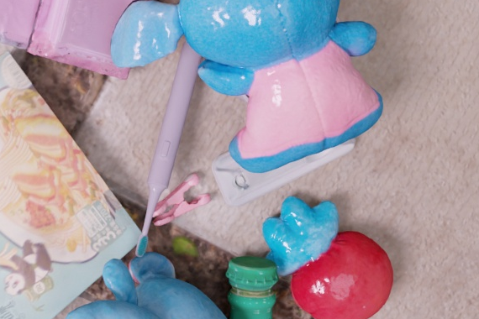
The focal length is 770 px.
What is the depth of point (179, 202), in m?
0.67
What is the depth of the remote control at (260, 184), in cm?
69.3
